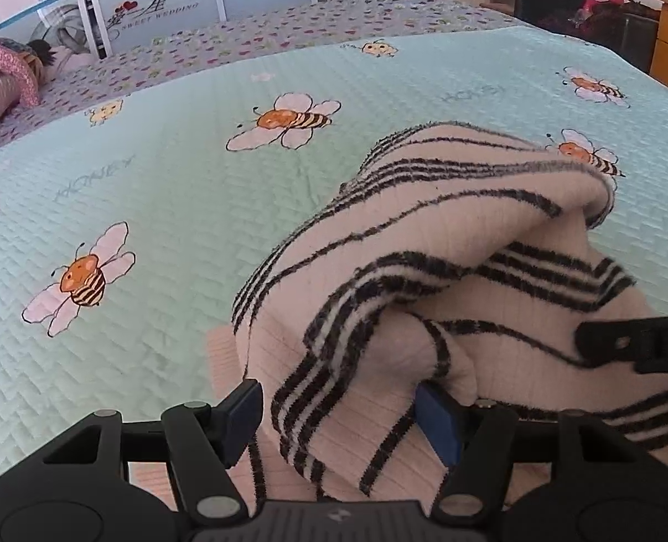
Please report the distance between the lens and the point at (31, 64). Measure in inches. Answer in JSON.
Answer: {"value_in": 41}
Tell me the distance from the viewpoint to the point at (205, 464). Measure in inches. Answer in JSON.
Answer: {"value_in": 3}
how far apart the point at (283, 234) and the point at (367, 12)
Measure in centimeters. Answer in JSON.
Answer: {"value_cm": 113}
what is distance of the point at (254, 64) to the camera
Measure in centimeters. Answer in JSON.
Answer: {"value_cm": 79}
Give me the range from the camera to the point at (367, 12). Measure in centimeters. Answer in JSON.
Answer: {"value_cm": 115}
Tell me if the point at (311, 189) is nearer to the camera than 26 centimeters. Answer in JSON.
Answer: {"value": false}
